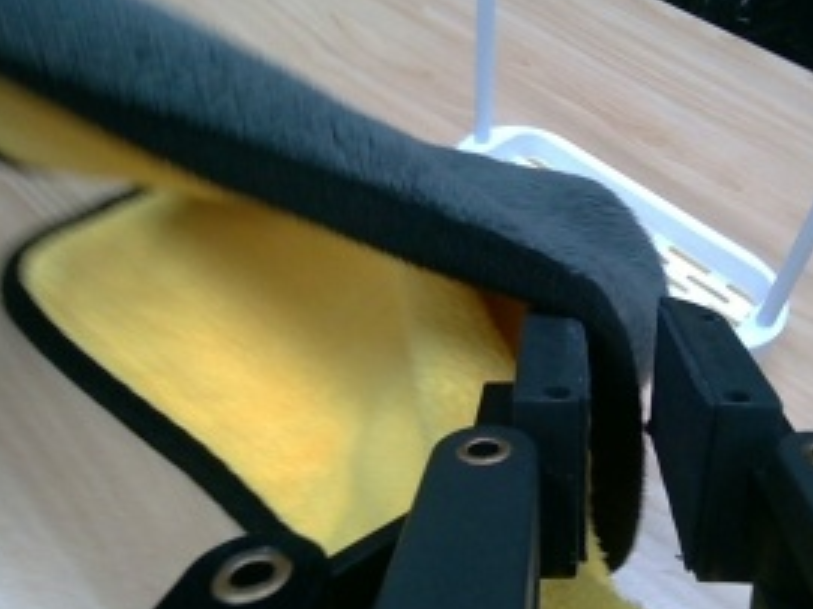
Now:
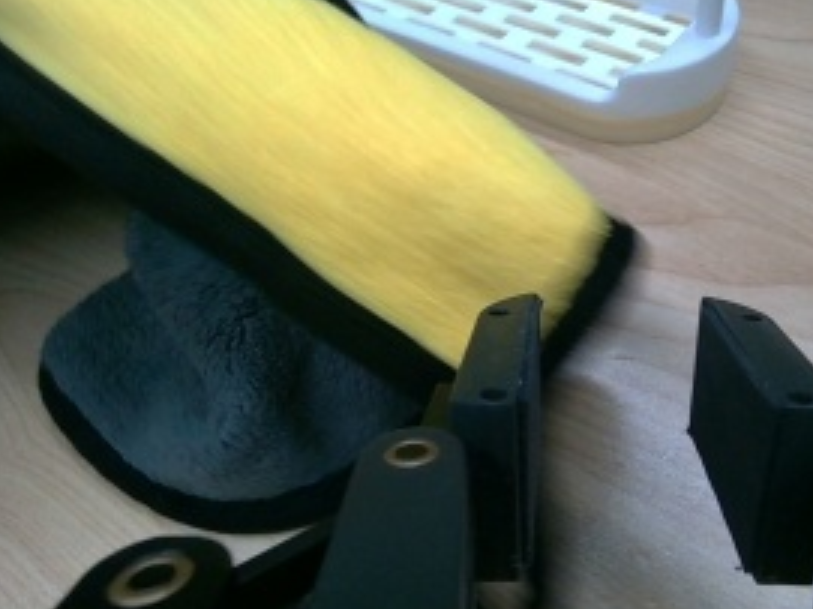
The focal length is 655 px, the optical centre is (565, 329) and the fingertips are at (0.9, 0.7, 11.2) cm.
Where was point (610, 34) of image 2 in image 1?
[686, 291]
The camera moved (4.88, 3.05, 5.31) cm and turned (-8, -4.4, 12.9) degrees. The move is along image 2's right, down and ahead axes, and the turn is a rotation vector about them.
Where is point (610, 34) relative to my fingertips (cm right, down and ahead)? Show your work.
Same point in image 1: (686, 291)
Lens distortion: small
Corrected for the turn = (686, 291) rotated by (8, 4.4, -12.9) degrees = (719, 164)
Parallax in y = 164 - 34 = 130 px
Pixels from centre = 164 - 329 = -165 px
Depth = (focal length × move down - pixels from centre × move ahead) / parallax = (655 × 3.05 - (-165) × 5.31) / 130 = (1997.75 - (-876.15)) / 130 = 2873.9 / 130 = 22.1 cm
Right of the camera = (x - centre x) × depth / focal length = (610 - 565) × 22.1 / 655 = 1.5 cm
Down from the camera = (y - centre y) × depth / focal length = (34 - 329) × 22.1 / 655 = -10.0 cm
From the fingertips = (right, down, depth) - fingertips = (1.5, -10.0, 22.1) - (0.9, 0.7, 11.2) = (0.6, -10.7, 10.9) cm
Between the fingers? no
